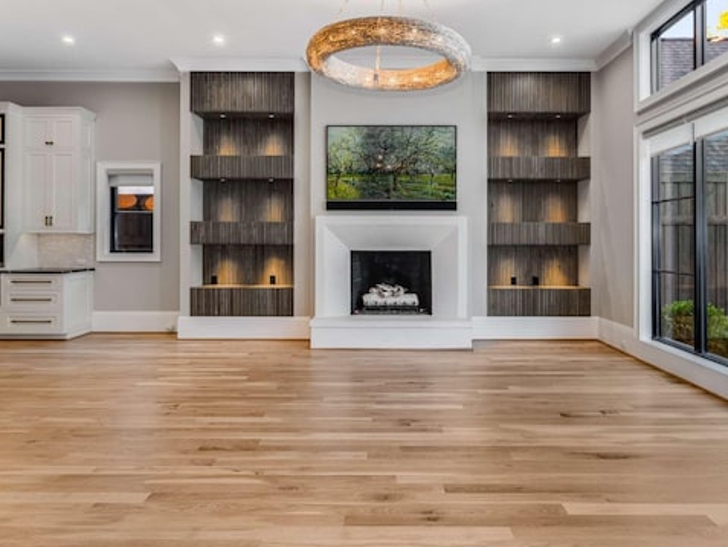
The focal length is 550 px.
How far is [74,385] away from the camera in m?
4.52

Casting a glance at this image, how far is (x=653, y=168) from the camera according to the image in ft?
17.0

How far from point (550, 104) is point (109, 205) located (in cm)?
555

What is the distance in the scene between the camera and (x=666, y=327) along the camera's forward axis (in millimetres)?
5078

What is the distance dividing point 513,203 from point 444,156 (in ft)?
3.77

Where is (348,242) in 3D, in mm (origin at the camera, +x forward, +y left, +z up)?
(6348, 169, 367)

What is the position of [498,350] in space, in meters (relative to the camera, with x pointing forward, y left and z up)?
(5.83, -1.42, -0.81)

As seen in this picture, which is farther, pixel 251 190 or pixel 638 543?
pixel 251 190

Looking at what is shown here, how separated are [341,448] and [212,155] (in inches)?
187

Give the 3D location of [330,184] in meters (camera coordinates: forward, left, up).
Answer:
(6.34, 0.38, 1.04)

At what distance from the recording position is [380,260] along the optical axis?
21.5 feet

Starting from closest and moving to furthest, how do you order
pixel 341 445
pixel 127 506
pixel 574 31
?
pixel 127 506, pixel 341 445, pixel 574 31

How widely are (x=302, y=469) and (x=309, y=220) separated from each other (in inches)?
158

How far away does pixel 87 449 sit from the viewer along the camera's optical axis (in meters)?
3.11

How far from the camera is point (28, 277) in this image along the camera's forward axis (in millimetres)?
6493

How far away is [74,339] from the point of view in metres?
6.59

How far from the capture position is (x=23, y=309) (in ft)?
21.4

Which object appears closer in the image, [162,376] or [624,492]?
[624,492]

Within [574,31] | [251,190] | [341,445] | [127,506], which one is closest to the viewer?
[127,506]

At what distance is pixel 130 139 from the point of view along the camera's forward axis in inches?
275

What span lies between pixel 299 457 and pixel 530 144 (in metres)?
5.15

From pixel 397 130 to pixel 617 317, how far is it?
318 centimetres
